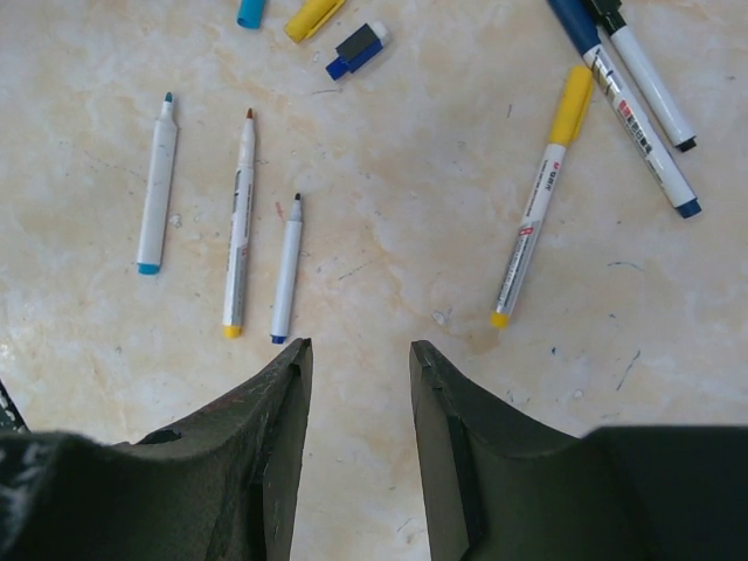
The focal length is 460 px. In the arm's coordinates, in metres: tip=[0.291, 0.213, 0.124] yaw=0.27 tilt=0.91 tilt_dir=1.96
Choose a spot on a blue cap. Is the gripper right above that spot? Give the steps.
Blue cap: pixel (573, 20)
Where the gripper would land: (393, 326)
Gap right in the picture ≈ 0.094 m
Gap up in the picture ≈ 0.161 m
Picture right, in the arm's axes = (cos(yaw), sin(yaw)) = (cos(0.27), sin(0.27)) = (0.964, 0.267)
Picture up, in the arm's axes = (-sin(yaw), cos(yaw)) = (-0.267, 0.964)
Move = gap right × picture right + gap up × picture up = 0.094 × (0.964, 0.267) + 0.161 × (-0.267, 0.964) = (0.048, 0.180) m
New position = tip + move = (0.291, 0.213) + (0.048, 0.180) = (0.339, 0.393) m
Length of the move = √(0.048² + 0.180²) = 0.186 m
Lined up (within 0.02 m)? 0.186 ≥ 0.02, so no
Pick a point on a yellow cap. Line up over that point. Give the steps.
Yellow cap: pixel (573, 108)
Where the gripper would land: (393, 326)
Gap right in the picture ≈ 0.094 m
Gap up in the picture ≈ 0.115 m
Picture right, in the arm's axes = (cos(yaw), sin(yaw)) = (cos(0.27), sin(0.27)) = (0.964, 0.267)
Picture up, in the arm's axes = (-sin(yaw), cos(yaw)) = (-0.267, 0.964)
Move = gap right × picture right + gap up × picture up = 0.094 × (0.964, 0.267) + 0.115 × (-0.267, 0.964) = (0.060, 0.136) m
New position = tip + move = (0.291, 0.213) + (0.060, 0.136) = (0.351, 0.349) m
Length of the move = √(0.060² + 0.136²) = 0.149 m
Lined up already (within 0.02 m)? 0.149 ≥ 0.02, so no
